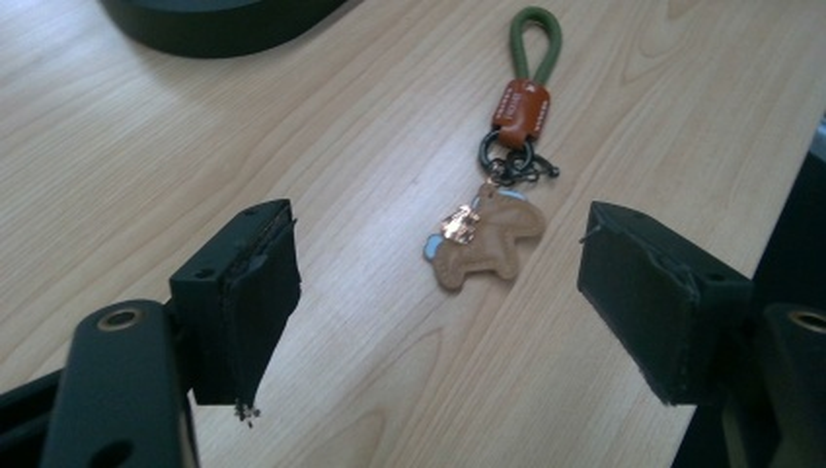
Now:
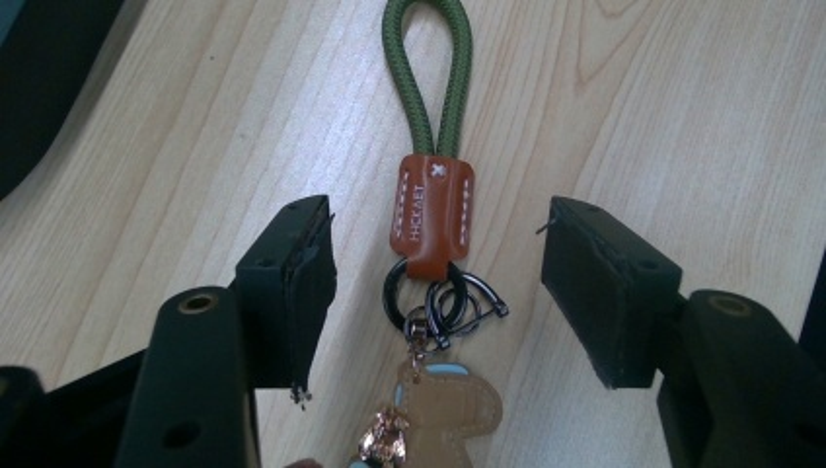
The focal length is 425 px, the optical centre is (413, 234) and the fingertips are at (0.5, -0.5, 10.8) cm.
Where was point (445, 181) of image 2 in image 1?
[533, 95]
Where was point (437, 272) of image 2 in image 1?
[518, 140]
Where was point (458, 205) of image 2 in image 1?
[539, 110]
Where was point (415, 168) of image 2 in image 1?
[517, 85]
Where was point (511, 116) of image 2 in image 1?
[577, 86]
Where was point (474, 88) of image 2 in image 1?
[559, 65]
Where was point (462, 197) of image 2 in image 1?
[541, 108]
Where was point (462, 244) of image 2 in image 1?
[537, 130]
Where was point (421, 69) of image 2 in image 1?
[528, 51]
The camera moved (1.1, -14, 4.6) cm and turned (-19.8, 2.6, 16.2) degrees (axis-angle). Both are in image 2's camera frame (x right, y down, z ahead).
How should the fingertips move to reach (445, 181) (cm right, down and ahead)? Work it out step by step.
Match in image 1: (533, 95)
Lens distortion: small
With the camera's turn undone = (533, 95) rotated by (19.8, -2.6, -16.2) degrees = (460, -127)
Disparity in y = -127 - 181 = -308 px
Pixels from centre = -127 - 234 = -361 px
Depth = (focal length · move down - pixels from centre · move ahead) / disparity = (425 · (-14) - (-361) · 4.6) / (-308) = (-5950 - (-1660.6)) / (-308) = -4289.4 / (-308) = 13.9 cm
Right of the camera = (x - centre x) · depth / focal length = (445 - 413) · 13.9 / 425 = 1.0 cm
Down from the camera = (y - centre y) · depth / focal length = (181 - 234) · 13.9 / 425 = -1.7 cm
From the fingertips = (right, down, depth) - fingertips = (1.0, -1.7, 13.9) - (0.5, -0.5, 10.8) = (0.5, -1.2, 3.1) cm
Between the fingers? no
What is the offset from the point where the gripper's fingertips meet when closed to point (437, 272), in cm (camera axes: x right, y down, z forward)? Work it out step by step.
Match in image 1: (518, 140)
Lens distortion: small
With the camera's turn undone = (518, 140) rotated by (19.8, -2.6, -16.2) degrees = (456, -60)
Disparity in y = -60 - 272 = -332 px
Pixels from centre = -60 - 234 = -294 px
Depth = (focal length · move down - pixels from centre · move ahead) / disparity = (425 · (-14) - (-294) · 4.6) / (-332) = (-5950 - (-1352.4)) / (-332) = -4597.6 / (-332) = 13.8 cm
Right of the camera = (x - centre x) · depth / focal length = (437 - 413) · 13.8 / 425 = 0.8 cm
Down from the camera = (y - centre y) · depth / focal length = (272 - 234) · 13.8 / 425 = 1.2 cm
From the fingertips = (right, down, depth) - fingertips = (0.8, 1.2, 13.8) - (0.5, -0.5, 10.8) = (0.3, 1.7, 3.0) cm
Between the fingers? no
